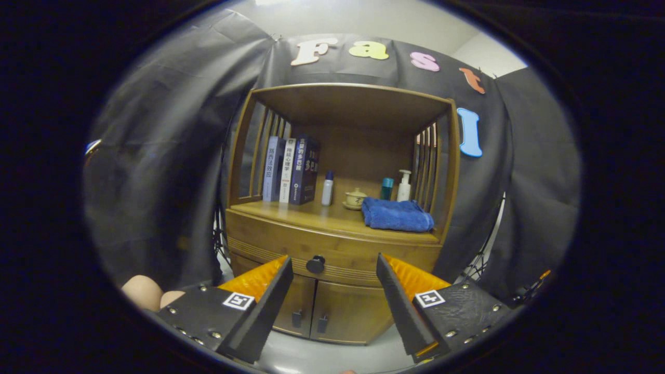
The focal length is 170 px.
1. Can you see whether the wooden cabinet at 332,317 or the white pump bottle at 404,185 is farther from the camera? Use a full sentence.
In this photo, of the wooden cabinet at 332,317 and the white pump bottle at 404,185, the more distant one is the white pump bottle.
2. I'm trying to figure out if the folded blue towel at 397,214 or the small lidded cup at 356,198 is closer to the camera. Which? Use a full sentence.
When the folded blue towel at 397,214 and the small lidded cup at 356,198 are compared by distance to the camera, the closer is the folded blue towel.
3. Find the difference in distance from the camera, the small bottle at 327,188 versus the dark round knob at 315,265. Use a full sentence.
Compared with the dark round knob at 315,265, the small bottle at 327,188 is farther from the lens by 0.289m.
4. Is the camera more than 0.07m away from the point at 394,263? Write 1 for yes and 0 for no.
1
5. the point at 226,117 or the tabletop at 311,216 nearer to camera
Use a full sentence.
In this photo, of the point at 226,117 and the tabletop at 311,216, the one closer to the camera is the tabletop at 311,216.
